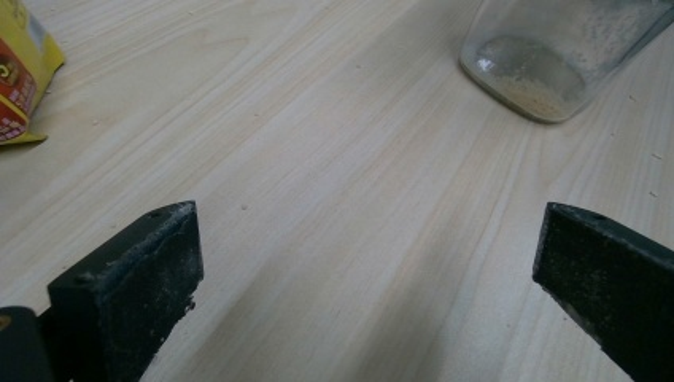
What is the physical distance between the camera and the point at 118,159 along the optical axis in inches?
5.51

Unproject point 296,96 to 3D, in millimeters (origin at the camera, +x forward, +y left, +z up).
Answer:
(170, 20, 47)

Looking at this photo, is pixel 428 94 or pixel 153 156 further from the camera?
pixel 428 94

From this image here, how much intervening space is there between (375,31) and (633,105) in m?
0.16

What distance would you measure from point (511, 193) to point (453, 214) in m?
0.03

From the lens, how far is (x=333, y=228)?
13.5 centimetres

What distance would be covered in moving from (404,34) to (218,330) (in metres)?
0.19

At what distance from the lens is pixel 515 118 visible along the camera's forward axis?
0.18m

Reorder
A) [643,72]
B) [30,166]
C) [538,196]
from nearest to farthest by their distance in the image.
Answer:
[30,166]
[538,196]
[643,72]

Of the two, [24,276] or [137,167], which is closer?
[24,276]

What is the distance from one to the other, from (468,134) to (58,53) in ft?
0.65

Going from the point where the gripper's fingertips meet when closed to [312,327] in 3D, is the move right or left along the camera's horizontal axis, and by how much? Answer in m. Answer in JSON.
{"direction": "left", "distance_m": 0.018}

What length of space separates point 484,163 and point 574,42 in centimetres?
6.7

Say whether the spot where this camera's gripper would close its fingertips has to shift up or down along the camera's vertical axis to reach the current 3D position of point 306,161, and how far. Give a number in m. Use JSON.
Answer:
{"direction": "up", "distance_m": 0.020}

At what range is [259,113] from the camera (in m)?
0.16

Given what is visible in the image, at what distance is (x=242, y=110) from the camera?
0.16 m

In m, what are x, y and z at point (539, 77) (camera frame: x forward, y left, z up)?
(0.170, -0.101, 0.057)

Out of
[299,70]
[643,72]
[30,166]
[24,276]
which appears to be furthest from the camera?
[643,72]

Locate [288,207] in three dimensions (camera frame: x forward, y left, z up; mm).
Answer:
(138, 19, -6)

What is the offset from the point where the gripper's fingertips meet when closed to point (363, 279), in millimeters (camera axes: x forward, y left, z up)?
(12, 0, -25)

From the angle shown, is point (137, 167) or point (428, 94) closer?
point (137, 167)

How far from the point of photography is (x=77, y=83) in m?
0.16

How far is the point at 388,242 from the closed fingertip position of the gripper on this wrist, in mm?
27

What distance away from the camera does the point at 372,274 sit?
0.417 feet

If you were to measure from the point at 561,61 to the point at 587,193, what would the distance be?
0.06 metres

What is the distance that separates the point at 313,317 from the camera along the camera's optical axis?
117mm

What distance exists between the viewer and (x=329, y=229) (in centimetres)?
13.5
